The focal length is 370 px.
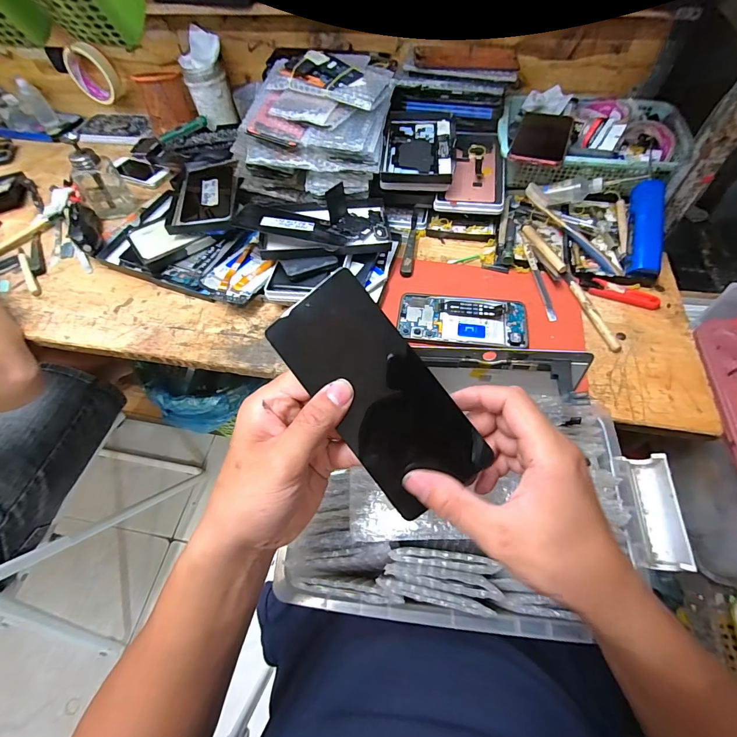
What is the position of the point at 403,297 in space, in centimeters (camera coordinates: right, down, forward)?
(4.6, -9.4, 49.3)

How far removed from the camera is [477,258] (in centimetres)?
53.2

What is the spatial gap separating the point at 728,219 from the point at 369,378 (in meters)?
0.808

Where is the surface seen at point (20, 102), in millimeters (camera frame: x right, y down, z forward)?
(-698, -533, 741)

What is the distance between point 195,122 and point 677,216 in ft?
2.567

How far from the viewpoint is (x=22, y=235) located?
59.8 cm

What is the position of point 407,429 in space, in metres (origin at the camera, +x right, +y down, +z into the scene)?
(0.051, 0.079, 0.480)

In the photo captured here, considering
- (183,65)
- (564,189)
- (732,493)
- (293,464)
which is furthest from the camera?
(183,65)

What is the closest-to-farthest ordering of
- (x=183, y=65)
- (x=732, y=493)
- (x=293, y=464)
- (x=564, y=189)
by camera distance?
1. (x=293, y=464)
2. (x=732, y=493)
3. (x=564, y=189)
4. (x=183, y=65)

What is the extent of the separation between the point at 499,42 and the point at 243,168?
0.435m

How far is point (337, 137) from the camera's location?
479mm

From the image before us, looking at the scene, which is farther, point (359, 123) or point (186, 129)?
point (186, 129)

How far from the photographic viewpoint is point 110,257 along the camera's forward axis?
0.551 meters

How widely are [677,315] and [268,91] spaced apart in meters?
0.610

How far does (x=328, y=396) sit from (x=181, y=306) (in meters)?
0.381

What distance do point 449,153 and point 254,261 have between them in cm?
32.4

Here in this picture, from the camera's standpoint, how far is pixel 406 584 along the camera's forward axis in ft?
0.979

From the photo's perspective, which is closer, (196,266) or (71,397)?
(196,266)

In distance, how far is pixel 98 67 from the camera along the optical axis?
678 millimetres

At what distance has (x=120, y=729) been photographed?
0.788ft

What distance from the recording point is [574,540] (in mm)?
202

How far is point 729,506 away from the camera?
0.432 m

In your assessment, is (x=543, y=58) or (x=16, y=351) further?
(x=543, y=58)
